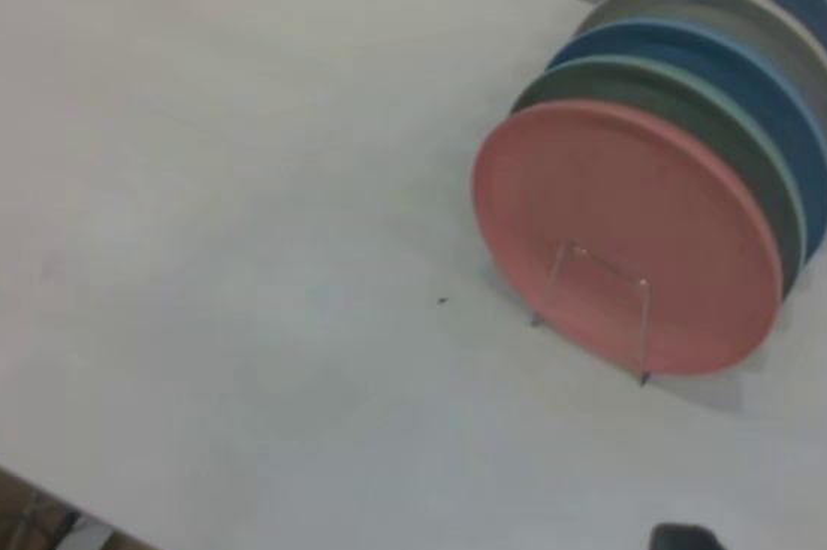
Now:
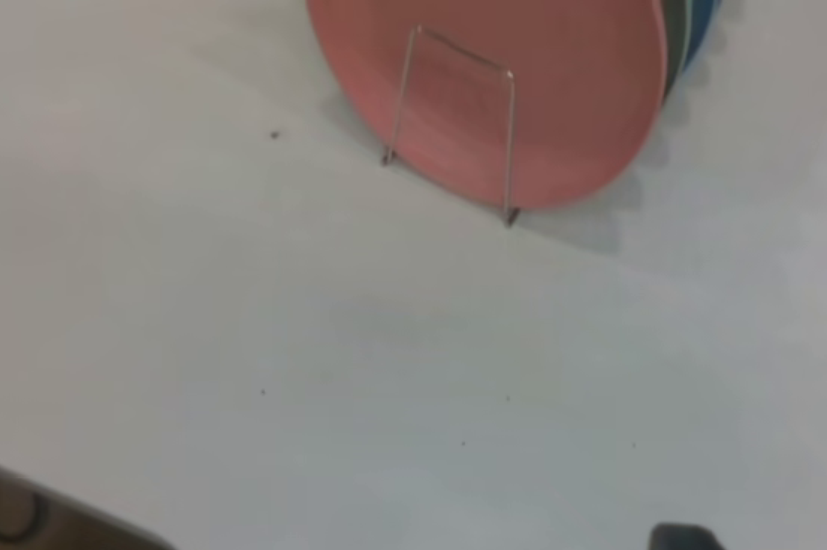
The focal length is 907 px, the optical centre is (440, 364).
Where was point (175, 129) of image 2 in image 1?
[360, 295]
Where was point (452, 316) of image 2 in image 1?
[590, 470]
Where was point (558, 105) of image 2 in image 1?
[688, 301]
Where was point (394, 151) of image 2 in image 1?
[542, 317]
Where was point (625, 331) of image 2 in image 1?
[747, 489]
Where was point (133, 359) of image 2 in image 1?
[326, 502]
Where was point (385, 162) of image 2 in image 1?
[534, 324]
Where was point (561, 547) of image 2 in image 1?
out of view
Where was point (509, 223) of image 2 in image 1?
[642, 382]
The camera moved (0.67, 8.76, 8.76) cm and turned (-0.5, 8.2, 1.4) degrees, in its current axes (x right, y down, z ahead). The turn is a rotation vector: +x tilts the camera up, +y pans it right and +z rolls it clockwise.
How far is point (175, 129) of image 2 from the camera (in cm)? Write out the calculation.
In image 1: (360, 295)
Lens distortion: small
Corrected for the turn = (360, 295) rotated by (0.5, -8.2, -1.4) degrees = (225, 289)
Disparity in y = 289 - 129 = 160 px
Pixels from centre = 289 - 364 = -75 px
Depth = (focal length * move down - pixels from centre * move ahead) / disparity = (907 * 8.76 - (-75) * 8.76) / 160 = (7945.32 - (-657)) / 160 = 8602.32 / 160 = 53.8 cm
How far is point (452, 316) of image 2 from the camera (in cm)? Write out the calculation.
In image 1: (590, 470)
Lens distortion: small
Corrected for the turn = (590, 470) rotated by (0.5, -8.2, -1.4) degrees = (461, 459)
Disparity in y = 459 - 316 = 143 px
Pixels from centre = 459 - 364 = 95 px
Depth = (focal length * move down - pixels from centre * move ahead) / disparity = (907 * 8.76 - 95 * 8.76) / 143 = (7945.32 - 832.2) / 143 = 7113.12 / 143 = 49.7 cm
